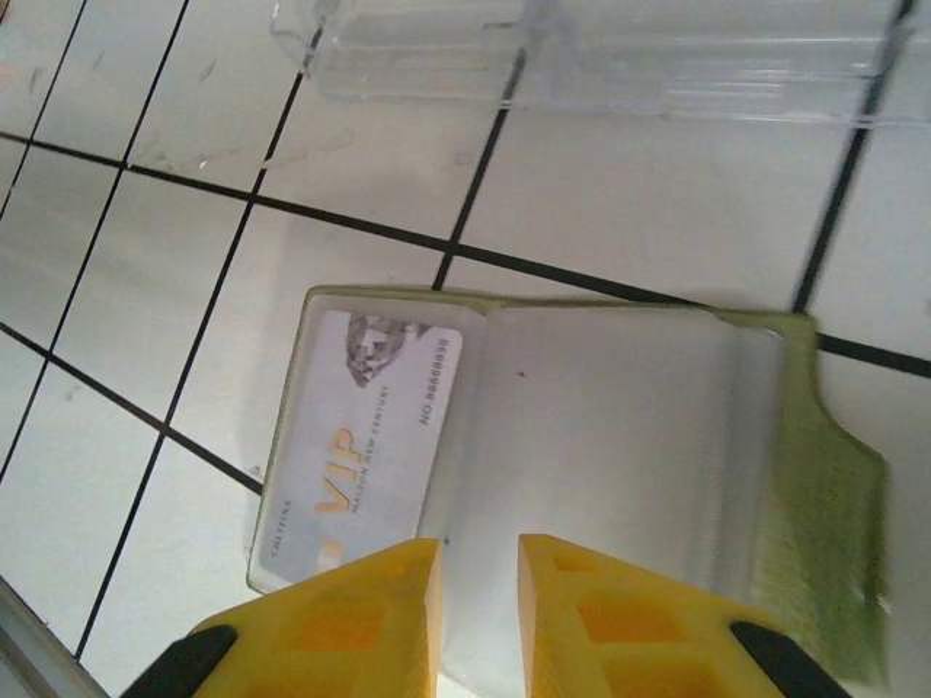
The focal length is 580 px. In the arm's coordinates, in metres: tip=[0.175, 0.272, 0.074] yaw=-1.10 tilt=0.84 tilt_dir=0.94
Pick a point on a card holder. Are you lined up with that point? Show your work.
Card holder: at (626, 436)
Spot straight below the gripper: (585, 544)
Offset right in the image ≈ 0.012 m
Offset up in the image ≈ 0.026 m
Image right, in the arm's axes = (cos(yaw), sin(yaw)) = (cos(-1.10), sin(-1.10)) = (0.454, -0.891)
Image up, in the arm's axes = (-sin(yaw), cos(yaw)) = (0.891, 0.454)
Move = offset right × image right + offset up × image up = 0.012 × (0.454, -0.891) + 0.026 × (0.891, 0.454) = (0.029, 0.001) m
Target = tip + move = (0.175, 0.272) + (0.029, 0.001) = (0.204, 0.273) m
Distance to move = √(0.029² + 0.001²) = 0.029 m
Lined up (within 0.02 m)? 0.029 ≥ 0.02, so no
